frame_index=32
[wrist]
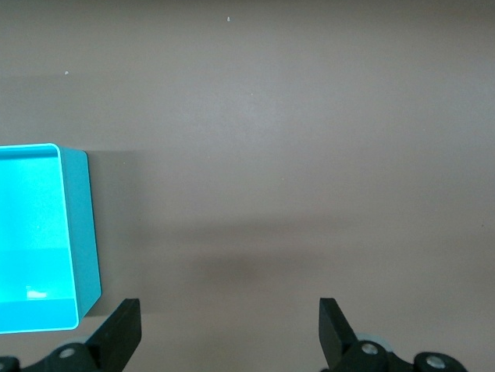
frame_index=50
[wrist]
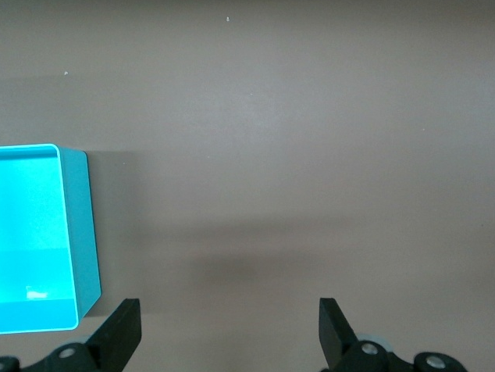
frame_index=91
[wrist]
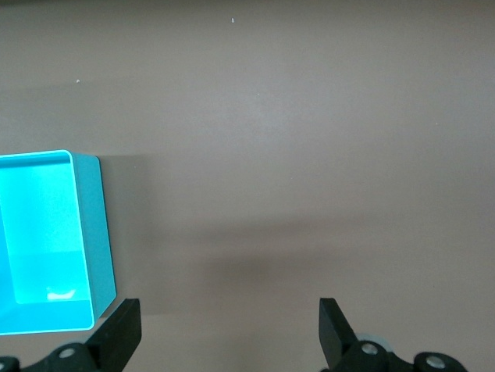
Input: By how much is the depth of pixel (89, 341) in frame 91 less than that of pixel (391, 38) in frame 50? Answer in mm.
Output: 454 millimetres.
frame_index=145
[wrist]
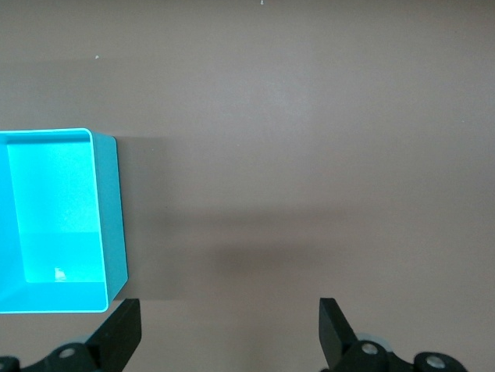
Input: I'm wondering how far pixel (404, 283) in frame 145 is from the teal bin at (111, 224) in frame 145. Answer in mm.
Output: Approximately 584 millimetres.
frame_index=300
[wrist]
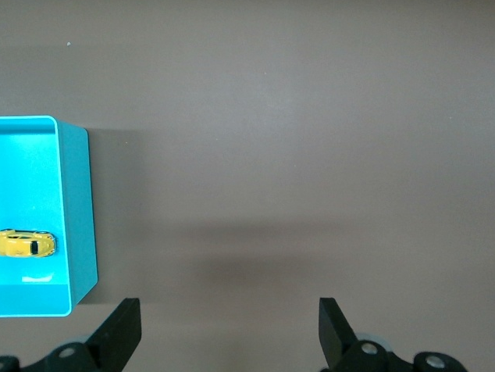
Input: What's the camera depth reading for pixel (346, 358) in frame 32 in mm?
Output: Approximately 100 millimetres.
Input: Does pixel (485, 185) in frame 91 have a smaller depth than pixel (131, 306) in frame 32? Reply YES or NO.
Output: NO.
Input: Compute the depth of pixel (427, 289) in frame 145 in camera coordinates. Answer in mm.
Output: Approximately 605 millimetres.
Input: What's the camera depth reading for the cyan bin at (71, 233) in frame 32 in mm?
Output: Approximately 517 millimetres.
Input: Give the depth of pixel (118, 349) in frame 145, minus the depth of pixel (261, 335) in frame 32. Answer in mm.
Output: -506 millimetres.
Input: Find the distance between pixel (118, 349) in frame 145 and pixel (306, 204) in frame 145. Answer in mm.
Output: Approximately 499 millimetres.
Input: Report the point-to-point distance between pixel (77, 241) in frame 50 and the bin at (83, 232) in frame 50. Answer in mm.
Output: Approximately 28 millimetres.
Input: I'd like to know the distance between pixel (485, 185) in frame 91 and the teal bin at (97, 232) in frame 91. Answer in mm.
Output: Approximately 750 millimetres.
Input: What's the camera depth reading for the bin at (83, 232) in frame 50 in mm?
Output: Approximately 560 millimetres.
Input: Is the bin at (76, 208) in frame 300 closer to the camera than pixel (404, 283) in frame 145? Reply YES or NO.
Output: YES.
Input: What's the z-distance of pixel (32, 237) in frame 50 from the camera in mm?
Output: Approximately 607 millimetres.
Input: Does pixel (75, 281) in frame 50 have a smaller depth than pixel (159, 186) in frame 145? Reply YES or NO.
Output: YES.
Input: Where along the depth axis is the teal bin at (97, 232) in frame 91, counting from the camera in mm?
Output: Approximately 577 millimetres.
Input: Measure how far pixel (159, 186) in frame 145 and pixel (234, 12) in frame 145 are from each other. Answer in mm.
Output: Approximately 357 millimetres.
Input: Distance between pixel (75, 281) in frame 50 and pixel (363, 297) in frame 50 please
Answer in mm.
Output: Approximately 553 millimetres.
